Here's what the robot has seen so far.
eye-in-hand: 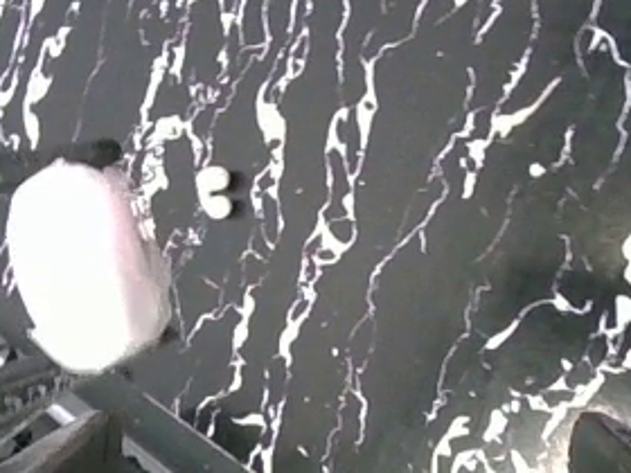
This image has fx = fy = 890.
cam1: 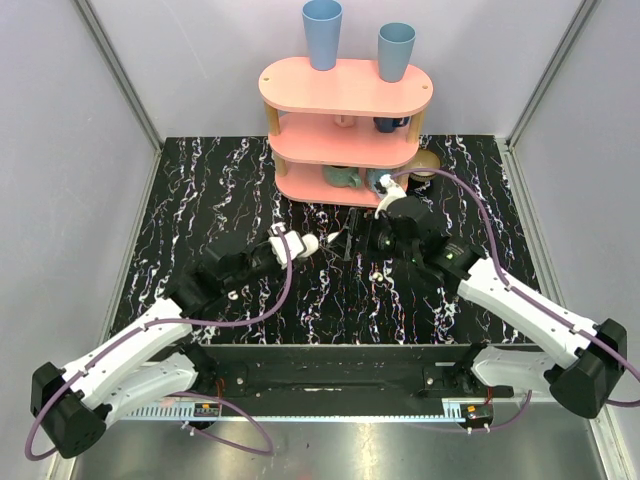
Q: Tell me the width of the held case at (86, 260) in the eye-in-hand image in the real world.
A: About 27 millimetres
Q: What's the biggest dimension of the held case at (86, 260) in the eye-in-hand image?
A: About 39 millimetres
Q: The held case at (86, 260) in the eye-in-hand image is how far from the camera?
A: About 161 millimetres
